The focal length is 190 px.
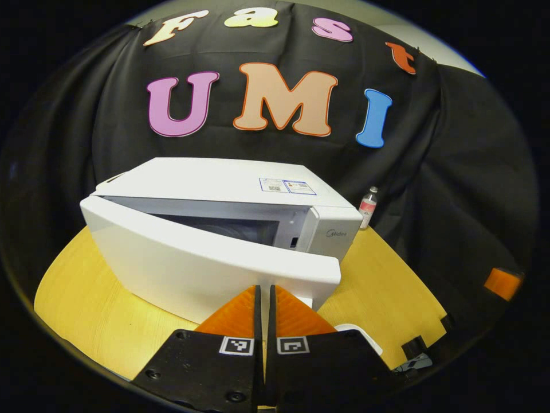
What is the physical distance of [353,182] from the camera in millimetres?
701

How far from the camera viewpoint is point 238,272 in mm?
132

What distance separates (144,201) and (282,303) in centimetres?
20.3

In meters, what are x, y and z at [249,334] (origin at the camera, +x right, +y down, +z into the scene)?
(-0.013, 0.077, 0.075)

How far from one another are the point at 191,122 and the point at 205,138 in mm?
95

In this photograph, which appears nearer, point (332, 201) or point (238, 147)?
point (332, 201)

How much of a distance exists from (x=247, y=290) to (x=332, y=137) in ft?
2.223

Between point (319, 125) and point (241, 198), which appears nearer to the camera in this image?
point (241, 198)

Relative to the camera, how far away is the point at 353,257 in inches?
19.18

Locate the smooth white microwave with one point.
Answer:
[220, 230]

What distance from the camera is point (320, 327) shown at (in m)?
0.080

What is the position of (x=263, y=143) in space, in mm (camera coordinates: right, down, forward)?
(-38, -258, 625)

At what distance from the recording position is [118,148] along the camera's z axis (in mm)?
535

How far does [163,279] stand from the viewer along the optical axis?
163 millimetres

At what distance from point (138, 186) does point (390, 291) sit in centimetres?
59.7

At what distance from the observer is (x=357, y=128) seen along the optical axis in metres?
0.616

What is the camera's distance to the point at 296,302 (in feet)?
0.365

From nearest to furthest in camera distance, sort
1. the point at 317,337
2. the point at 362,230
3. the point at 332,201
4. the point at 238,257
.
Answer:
the point at 317,337 → the point at 238,257 → the point at 332,201 → the point at 362,230
